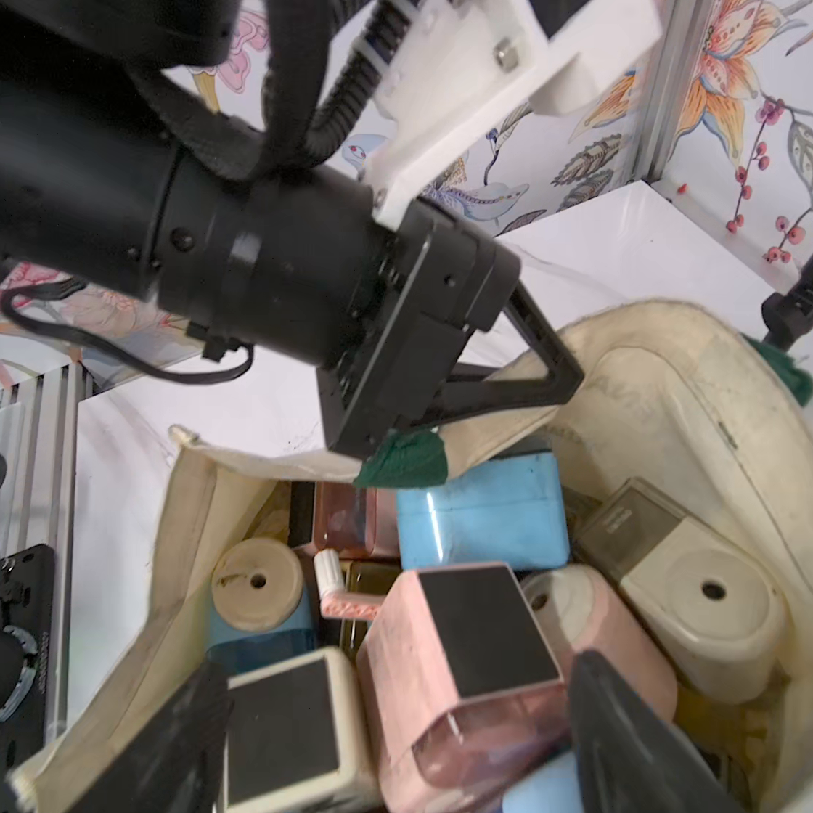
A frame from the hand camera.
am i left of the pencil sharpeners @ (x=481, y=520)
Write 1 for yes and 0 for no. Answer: 1
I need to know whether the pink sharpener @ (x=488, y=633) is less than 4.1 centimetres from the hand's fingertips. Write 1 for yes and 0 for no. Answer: 0
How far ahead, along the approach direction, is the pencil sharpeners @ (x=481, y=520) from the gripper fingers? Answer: Estimated 4.3 inches.
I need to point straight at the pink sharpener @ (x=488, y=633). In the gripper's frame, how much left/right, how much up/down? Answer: In the tool frame, pointing the fingers straight at the pink sharpener @ (x=488, y=633) calls for a shift of 1.3 inches to the right and 2.0 inches down.
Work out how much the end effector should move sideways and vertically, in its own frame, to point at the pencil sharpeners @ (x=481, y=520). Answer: Go 1.5 inches to the right and 1.7 inches down.
